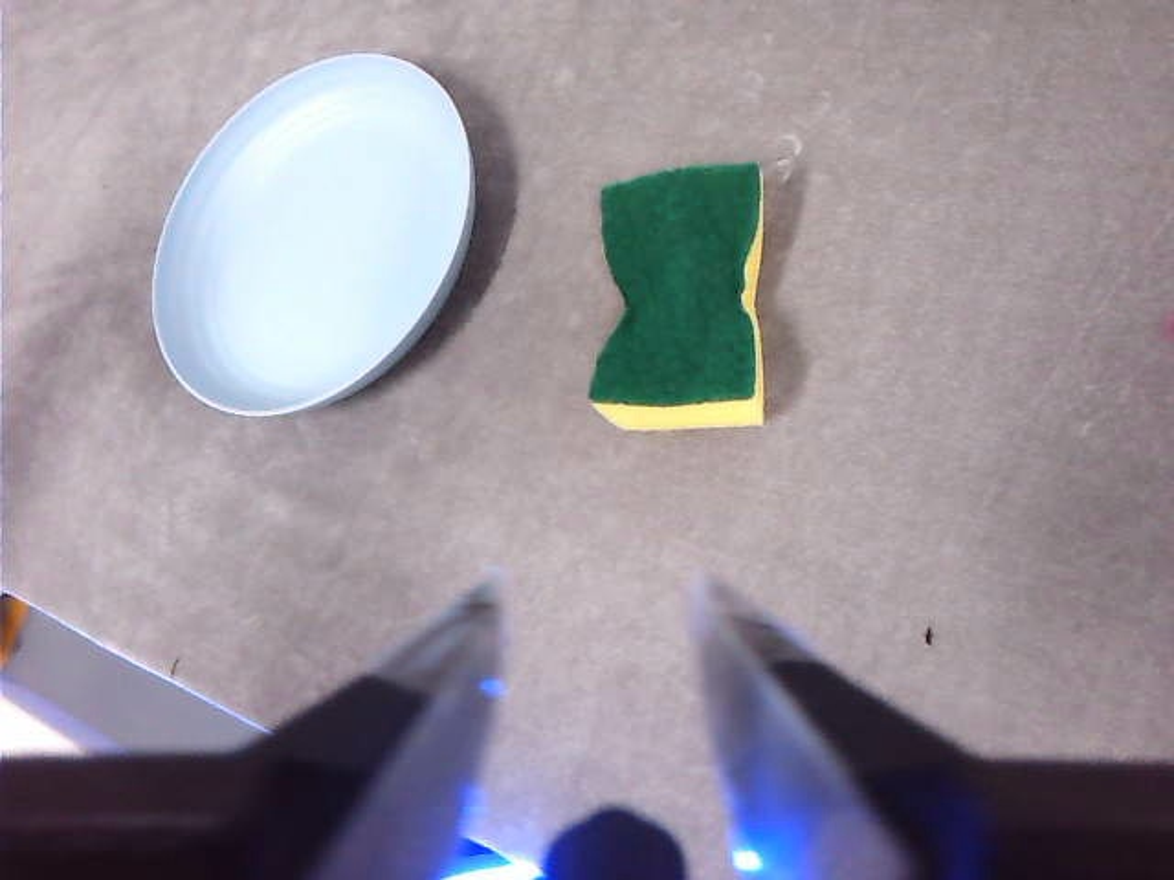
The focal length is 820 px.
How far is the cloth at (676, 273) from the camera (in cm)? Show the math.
True span: about 10.4 cm
Edge pixels: (675, 170), (678, 428)
Span in the image = sqrt((678 - 675)^2 + (428 - 170)^2) = 258 px
Distance = focal length * true span / span in the image = 820 * 10.4 / 258 = 33.1 cm
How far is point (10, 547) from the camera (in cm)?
48.5
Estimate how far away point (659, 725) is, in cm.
31.6
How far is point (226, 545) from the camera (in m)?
0.422
